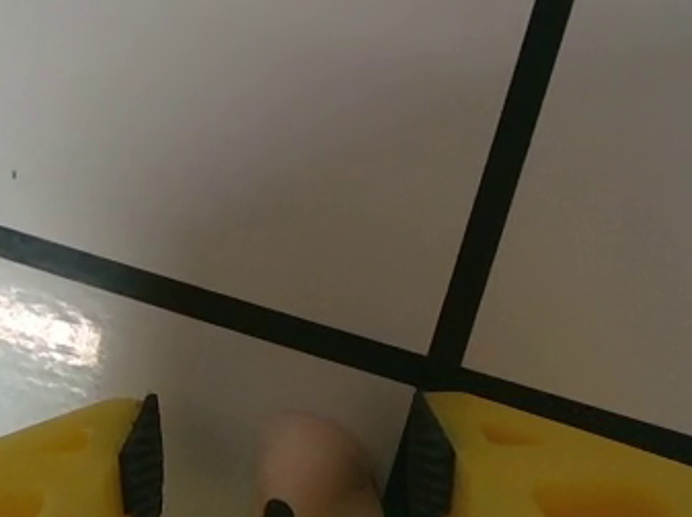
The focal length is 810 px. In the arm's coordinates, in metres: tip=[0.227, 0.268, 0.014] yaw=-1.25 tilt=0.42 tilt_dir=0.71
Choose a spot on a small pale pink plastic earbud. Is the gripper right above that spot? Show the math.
Small pale pink plastic earbud: at (315, 470)
Going straight down, the gripper lands at: (286, 431)
Error right in the picture ≈ 0.003 m
Error up in the picture ≈ -0.004 m
Picture right, in the arm's axes = (cos(yaw), sin(yaw)) = (cos(-1.25), sin(-1.25)) = (0.315, -0.949)
Picture up, in the arm's axes = (-sin(yaw), cos(yaw)) = (0.949, 0.315)
Move = error right × picture right + error up × picture up = 0.003 × (0.315, -0.949) + (-0.004) × (0.949, 0.315) = (-0.003, -0.004) m
New position = tip + move = (0.227, 0.268) + (-0.003, -0.004) = (0.224, 0.264) m
Distance to move = √((-0.003)² + (-0.004)²) = 0.005 m
Lined up (within 0.02 m)? 0.005 < 0.02, so yes
